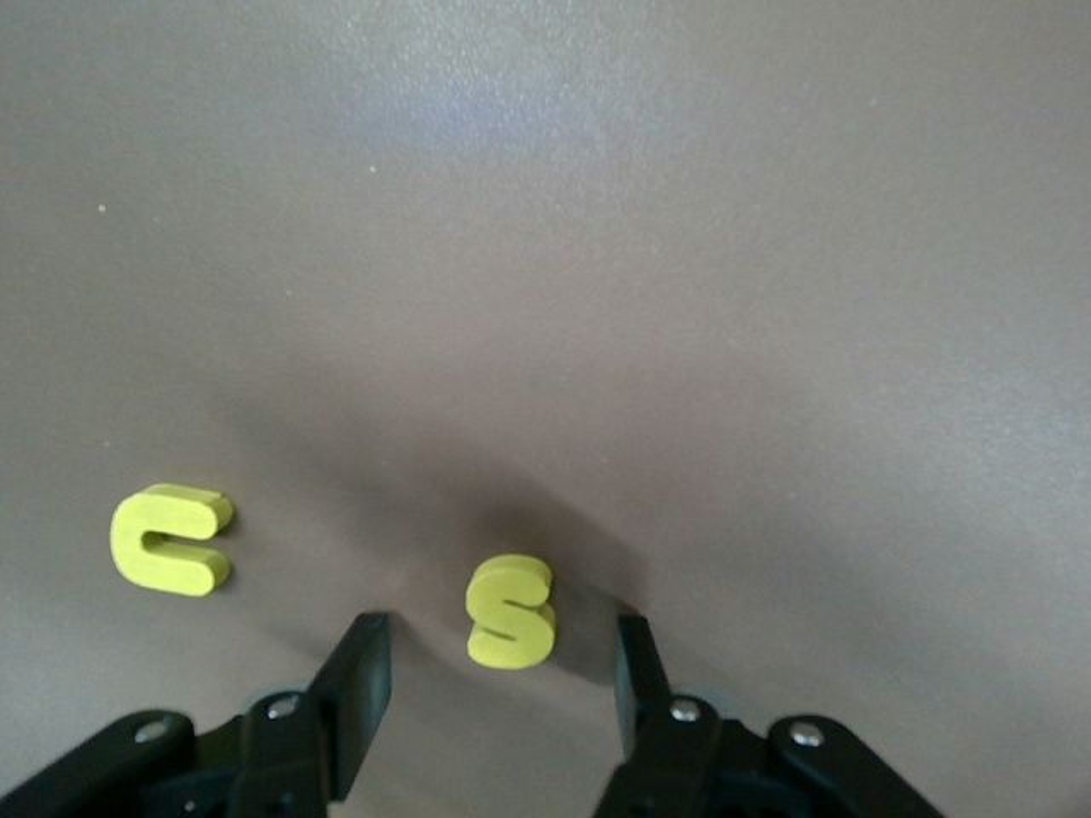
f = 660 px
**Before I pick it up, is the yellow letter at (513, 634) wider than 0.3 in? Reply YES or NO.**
YES.

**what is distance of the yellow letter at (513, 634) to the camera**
0.148 m.

